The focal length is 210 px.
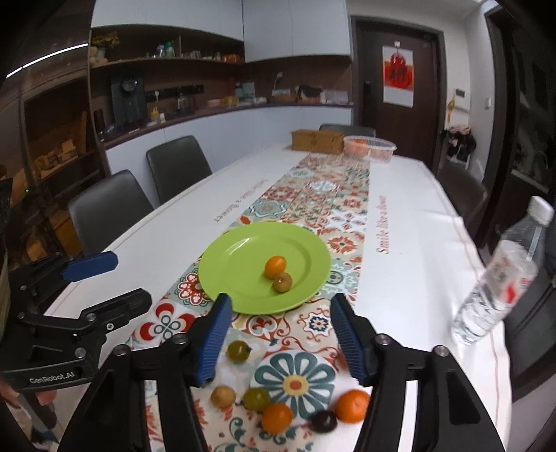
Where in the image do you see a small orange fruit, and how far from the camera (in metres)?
(275, 266), 0.319 metres

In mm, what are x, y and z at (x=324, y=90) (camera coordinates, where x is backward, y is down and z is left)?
(-1695, -1450, -416)

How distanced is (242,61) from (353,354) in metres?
2.416

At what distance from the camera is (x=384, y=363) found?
0.203 feet

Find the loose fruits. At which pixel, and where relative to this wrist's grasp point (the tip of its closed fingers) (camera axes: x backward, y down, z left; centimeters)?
(277,417), offset (-2.2, 13.2, 0.5)

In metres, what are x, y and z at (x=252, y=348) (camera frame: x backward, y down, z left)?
(-0.241, 0.135, 0.036)

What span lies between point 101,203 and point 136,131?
0.437 m

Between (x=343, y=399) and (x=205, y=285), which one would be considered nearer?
(x=343, y=399)

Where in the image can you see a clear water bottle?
(500, 278)

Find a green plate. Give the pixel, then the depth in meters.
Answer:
[240,275], 0.341 meters

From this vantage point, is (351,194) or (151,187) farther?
(151,187)

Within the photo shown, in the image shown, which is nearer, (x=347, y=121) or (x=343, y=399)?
(x=343, y=399)

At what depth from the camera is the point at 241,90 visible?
1.964 metres

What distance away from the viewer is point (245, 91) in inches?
77.33

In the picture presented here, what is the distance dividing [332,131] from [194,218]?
0.845 meters

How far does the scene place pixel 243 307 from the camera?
27.2 cm

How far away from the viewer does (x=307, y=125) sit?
1765 millimetres

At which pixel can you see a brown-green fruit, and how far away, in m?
(282, 282), 0.297 m

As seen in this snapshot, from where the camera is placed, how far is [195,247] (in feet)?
1.364

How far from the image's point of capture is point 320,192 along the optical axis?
0.590m

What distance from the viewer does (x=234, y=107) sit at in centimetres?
154.7

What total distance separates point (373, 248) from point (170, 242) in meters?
0.426
